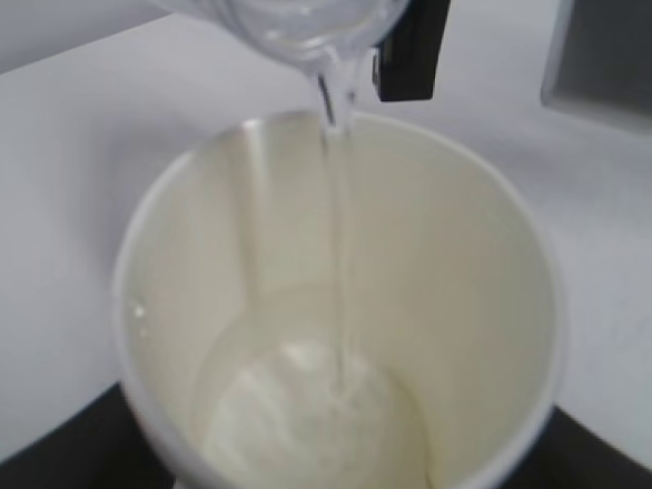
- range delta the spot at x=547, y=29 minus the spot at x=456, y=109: 7.8cm
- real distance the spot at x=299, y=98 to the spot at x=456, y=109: 10.1cm
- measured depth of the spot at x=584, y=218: 28.4cm
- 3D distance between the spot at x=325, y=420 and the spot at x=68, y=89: 28.4cm
